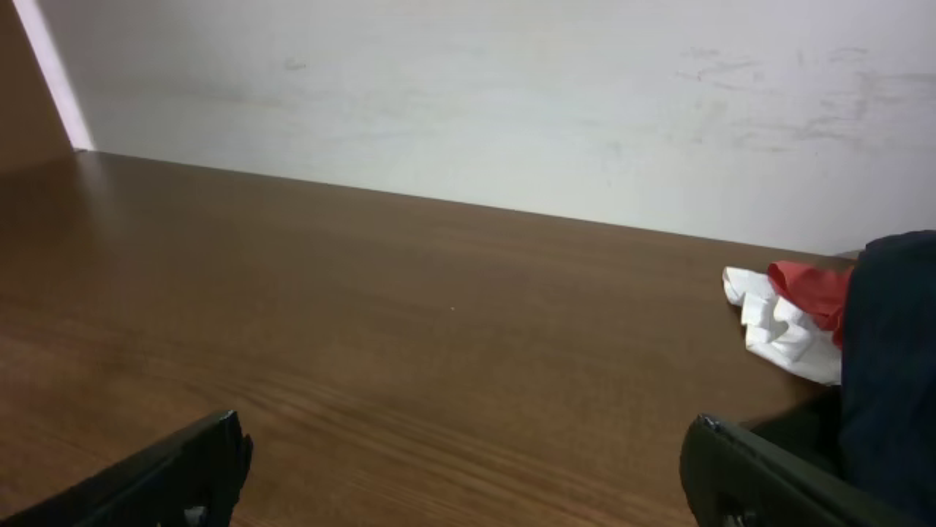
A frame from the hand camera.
Estimate the distance between the camera and the navy garment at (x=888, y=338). Roughly is fine. 314 millimeters
Estimate the distance between the camera and the white cloth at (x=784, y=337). Roughly is fine. 381 millimeters
Could you tell me how far to the left or right the navy garment is from the fingers? Roughly is fine. 283 millimeters to the right
teleop check: sideways distance from claw to the white cloth? Roughly is fine. 258 millimeters to the right
